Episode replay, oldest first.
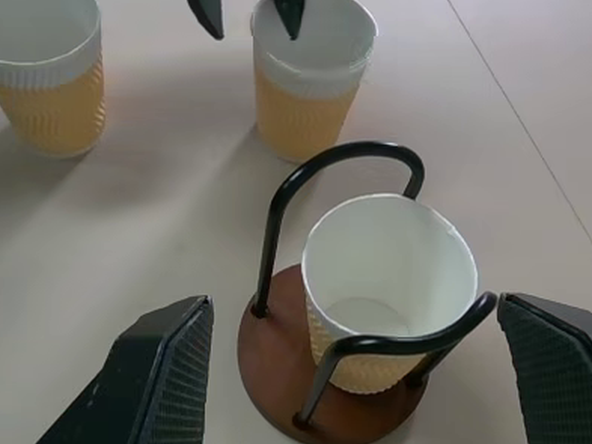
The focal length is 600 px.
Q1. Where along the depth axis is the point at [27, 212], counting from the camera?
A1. 34.5 cm.

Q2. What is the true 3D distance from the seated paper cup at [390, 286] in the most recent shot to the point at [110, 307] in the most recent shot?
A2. 15.1 cm.

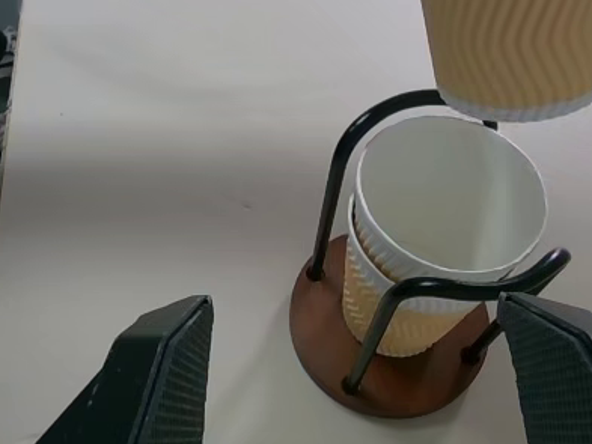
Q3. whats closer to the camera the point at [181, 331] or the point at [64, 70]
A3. The point at [181, 331].

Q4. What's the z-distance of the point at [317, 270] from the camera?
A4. 30.4 cm.

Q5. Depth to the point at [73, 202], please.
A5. 33.8 cm.

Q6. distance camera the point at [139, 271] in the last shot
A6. 31.8 cm.

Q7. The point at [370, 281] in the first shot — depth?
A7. 31.0 cm.

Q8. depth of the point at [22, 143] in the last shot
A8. 35.9 cm.

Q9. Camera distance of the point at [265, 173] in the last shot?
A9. 36.0 cm.

